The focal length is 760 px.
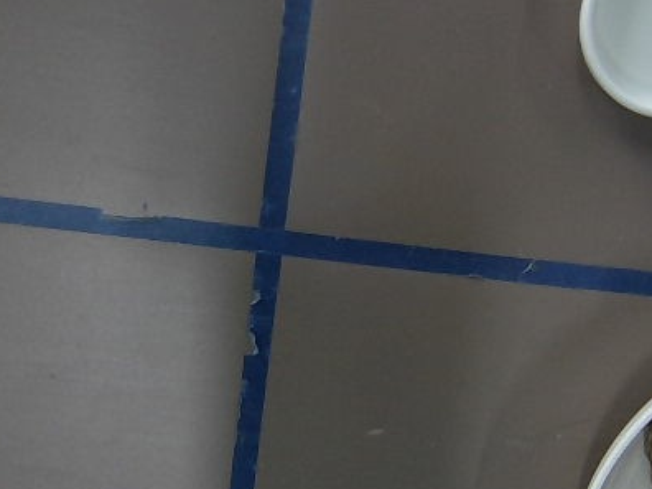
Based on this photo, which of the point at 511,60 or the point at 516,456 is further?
the point at 516,456

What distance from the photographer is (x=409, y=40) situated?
0.905 feet

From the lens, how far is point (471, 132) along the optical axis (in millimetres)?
283

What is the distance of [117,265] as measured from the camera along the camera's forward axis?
295 mm

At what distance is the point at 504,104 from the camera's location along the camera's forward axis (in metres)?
0.28

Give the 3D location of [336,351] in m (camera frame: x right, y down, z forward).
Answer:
(0.004, 0.042, 0.302)

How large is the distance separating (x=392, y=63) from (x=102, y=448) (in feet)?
0.62

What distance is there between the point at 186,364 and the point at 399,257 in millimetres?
94

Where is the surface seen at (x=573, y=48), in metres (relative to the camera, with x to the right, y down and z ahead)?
(0.090, -0.071, 0.276)

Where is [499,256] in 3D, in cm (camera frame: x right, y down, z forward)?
(6.7, 0.4, 29.3)

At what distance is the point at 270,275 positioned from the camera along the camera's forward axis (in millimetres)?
295

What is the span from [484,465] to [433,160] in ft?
0.42

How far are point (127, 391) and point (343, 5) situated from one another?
0.557 ft

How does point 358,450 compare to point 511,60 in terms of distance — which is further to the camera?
point 358,450

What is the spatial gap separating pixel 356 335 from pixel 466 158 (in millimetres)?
81

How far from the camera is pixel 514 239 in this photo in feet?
0.96

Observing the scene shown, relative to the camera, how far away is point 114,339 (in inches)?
11.85

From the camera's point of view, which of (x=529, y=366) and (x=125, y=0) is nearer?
(x=125, y=0)

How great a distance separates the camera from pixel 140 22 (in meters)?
0.28

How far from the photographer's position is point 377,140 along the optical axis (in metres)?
0.28

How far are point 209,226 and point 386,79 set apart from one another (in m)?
0.09
